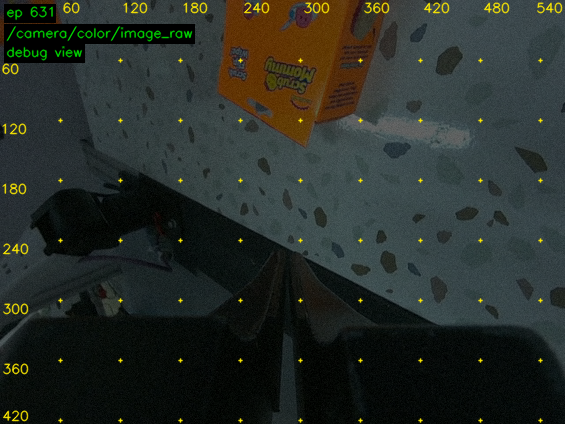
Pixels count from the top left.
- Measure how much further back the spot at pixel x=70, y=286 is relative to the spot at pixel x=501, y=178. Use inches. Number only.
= 22.1
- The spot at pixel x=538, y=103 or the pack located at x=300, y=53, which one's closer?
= spot at pixel x=538, y=103
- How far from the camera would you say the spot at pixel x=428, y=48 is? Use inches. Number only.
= 7.8
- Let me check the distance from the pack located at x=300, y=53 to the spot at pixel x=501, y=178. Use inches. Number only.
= 5.4
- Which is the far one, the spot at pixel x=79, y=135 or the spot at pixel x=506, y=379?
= spot at pixel x=79, y=135
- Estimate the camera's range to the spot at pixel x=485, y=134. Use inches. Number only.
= 7.6
